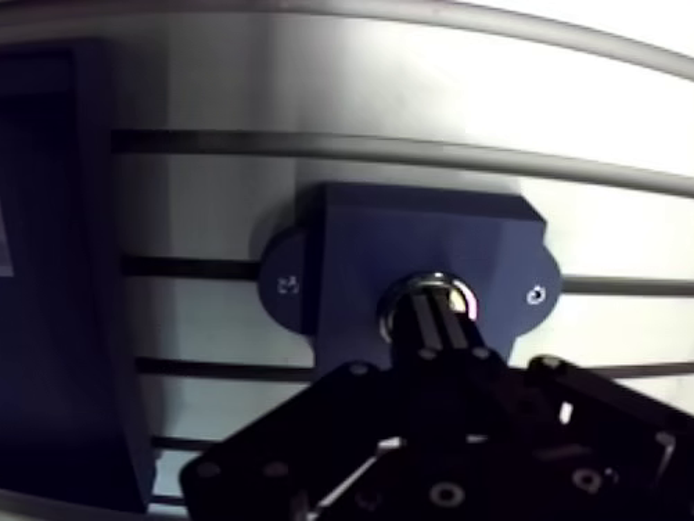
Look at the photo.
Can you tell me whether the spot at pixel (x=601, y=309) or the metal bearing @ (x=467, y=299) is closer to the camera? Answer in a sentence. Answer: Looking at the spot at pixel (x=601, y=309) and the metal bearing @ (x=467, y=299), what sits nearer the lens is the metal bearing @ (x=467, y=299).
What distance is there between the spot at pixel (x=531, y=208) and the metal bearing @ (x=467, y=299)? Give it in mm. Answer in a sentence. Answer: The Euclidean distance from the spot at pixel (x=531, y=208) to the metal bearing @ (x=467, y=299) measures 40mm.
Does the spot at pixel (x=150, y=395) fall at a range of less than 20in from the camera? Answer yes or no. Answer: Yes
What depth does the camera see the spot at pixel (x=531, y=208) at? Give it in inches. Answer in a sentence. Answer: In this image, the depth of the spot at pixel (x=531, y=208) is roughly 7.1in.
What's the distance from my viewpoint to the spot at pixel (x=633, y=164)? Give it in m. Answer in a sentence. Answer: The camera sees the spot at pixel (x=633, y=164) at a depth of 0.187m.
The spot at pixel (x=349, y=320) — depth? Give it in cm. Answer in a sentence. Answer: In camera coordinates, the spot at pixel (x=349, y=320) has a depth of 18.3cm.
